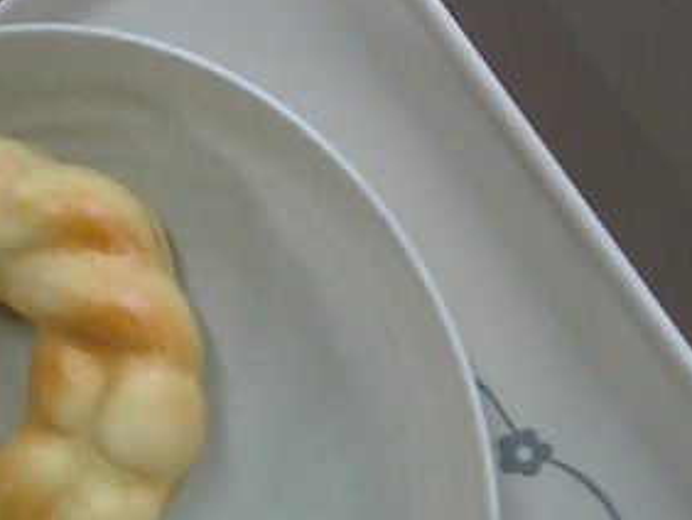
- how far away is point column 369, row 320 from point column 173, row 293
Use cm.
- 4.2 cm.
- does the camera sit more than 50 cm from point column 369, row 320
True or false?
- False.
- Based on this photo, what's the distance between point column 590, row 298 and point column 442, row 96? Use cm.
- 5.2 cm.
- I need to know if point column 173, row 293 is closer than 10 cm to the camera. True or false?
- False.
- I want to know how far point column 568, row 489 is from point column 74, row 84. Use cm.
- 13.6 cm.
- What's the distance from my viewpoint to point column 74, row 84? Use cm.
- 25.1 cm.
